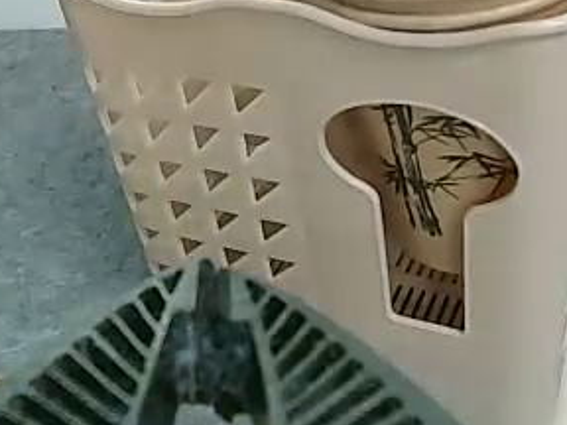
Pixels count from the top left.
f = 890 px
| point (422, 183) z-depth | 0.226 m. |
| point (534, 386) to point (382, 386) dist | 0.173 m. |
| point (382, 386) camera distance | 0.103 m. |
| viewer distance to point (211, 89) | 0.229 m. |
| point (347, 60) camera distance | 0.202 m. |
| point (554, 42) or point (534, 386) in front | Point (554, 42). |
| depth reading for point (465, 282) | 0.244 m. |
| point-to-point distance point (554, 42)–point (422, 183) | 0.058 m. |
